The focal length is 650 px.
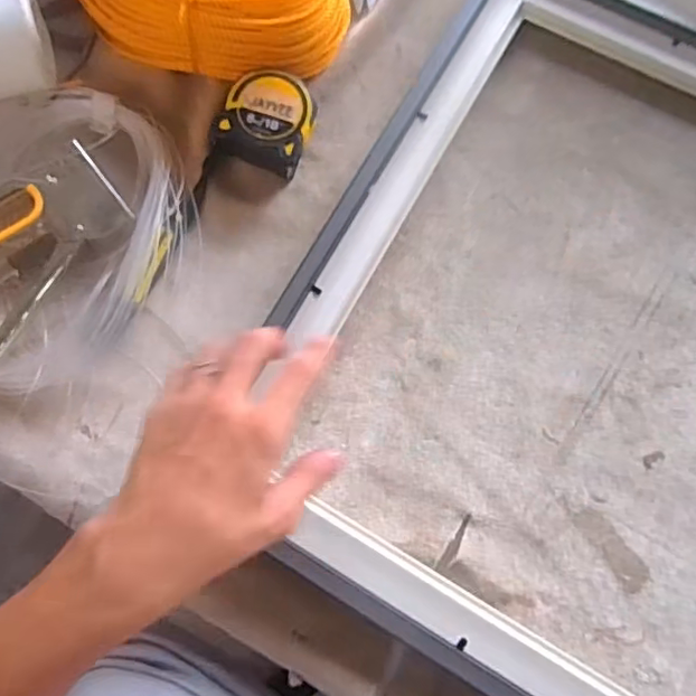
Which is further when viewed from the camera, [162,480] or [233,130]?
[233,130]

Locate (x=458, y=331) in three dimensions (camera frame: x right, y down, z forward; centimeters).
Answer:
(7.4, -1.3, 46.5)

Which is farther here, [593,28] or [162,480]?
[593,28]

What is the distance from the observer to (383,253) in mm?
465

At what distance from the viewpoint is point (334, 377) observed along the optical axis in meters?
0.448

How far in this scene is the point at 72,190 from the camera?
0.430 meters

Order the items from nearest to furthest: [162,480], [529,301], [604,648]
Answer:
1. [162,480]
2. [604,648]
3. [529,301]

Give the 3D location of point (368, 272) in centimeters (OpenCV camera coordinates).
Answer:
(1.2, -5.4, 45.8)

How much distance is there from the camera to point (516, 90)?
51.2 centimetres

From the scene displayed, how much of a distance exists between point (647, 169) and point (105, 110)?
0.408 meters

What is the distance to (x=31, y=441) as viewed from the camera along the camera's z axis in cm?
41.4

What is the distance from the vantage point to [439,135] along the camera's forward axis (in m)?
0.481

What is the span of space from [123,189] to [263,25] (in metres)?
0.152

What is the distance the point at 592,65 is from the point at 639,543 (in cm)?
35.5

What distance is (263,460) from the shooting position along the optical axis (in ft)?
0.993

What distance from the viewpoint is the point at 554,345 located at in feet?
1.541

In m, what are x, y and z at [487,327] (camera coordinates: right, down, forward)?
(0.094, -0.016, 0.468)

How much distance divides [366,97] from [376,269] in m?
0.147

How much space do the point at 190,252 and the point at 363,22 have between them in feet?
0.773

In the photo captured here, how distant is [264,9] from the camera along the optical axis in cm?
42.4

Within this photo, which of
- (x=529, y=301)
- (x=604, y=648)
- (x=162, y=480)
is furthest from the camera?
(x=529, y=301)

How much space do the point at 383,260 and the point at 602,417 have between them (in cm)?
18.1
